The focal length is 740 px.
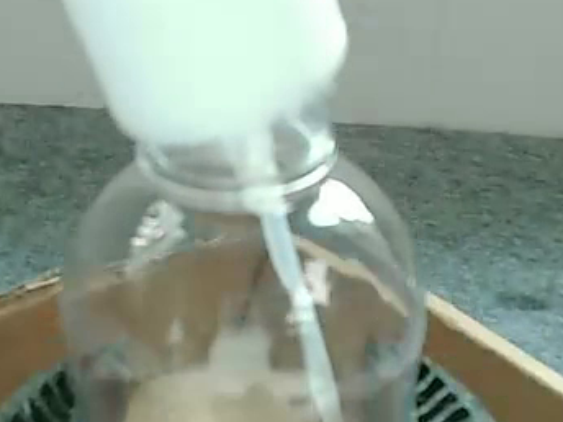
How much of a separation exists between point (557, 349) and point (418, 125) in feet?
0.52

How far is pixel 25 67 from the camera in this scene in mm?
299

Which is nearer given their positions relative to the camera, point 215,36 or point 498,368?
point 215,36

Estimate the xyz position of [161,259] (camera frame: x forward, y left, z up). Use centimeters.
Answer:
(9.3, 1.5, -0.6)

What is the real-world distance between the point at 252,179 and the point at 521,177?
26.9cm

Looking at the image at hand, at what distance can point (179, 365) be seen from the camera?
94mm

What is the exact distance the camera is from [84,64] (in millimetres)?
306

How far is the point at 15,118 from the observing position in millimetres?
293

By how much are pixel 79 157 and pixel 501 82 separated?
205 mm

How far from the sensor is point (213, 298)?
92mm

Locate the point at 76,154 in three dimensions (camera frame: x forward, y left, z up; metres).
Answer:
(0.278, 0.079, 0.022)

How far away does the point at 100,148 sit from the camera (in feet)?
0.94

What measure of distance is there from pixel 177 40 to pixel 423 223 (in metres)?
0.22

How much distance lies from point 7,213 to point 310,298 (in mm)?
170

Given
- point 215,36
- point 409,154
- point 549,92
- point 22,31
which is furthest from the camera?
point 549,92

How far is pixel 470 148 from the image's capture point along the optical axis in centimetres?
35.3

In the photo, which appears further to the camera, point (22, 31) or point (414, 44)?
point (414, 44)

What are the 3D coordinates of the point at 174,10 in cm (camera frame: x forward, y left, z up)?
(7.6, 1.1, 2.1)

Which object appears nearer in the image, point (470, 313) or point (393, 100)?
point (470, 313)

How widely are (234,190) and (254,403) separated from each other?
0.03m

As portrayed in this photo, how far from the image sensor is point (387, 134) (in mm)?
349

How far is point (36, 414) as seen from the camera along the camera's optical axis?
3.75 inches

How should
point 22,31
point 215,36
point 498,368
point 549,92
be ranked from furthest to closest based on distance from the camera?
point 549,92 → point 22,31 → point 498,368 → point 215,36
